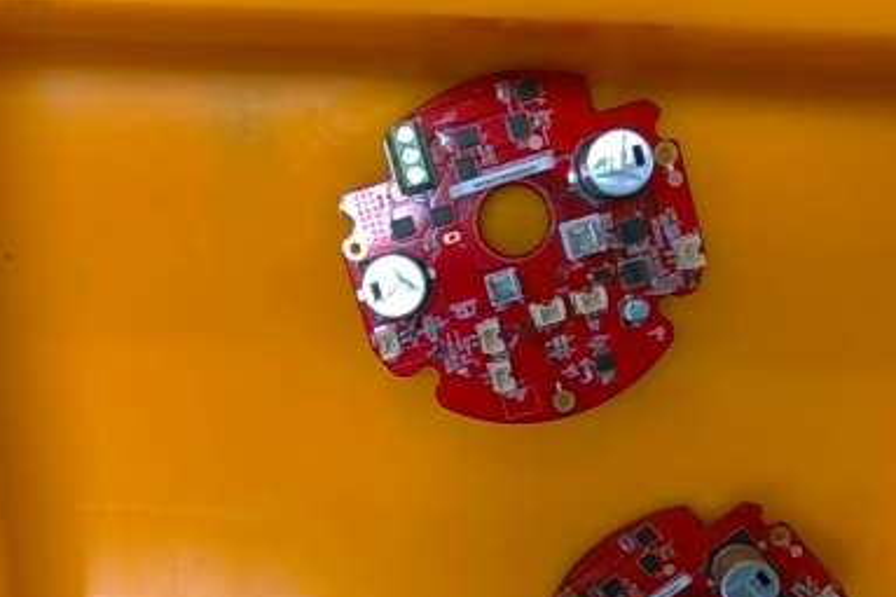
The yellow bin at (125, 457), as compared with the circuit board at (621, 214), is found further to the left in the image.
For the circuit board at (621, 214) versus the yellow bin at (125, 457) in the camera frame, the vertical direction is up.
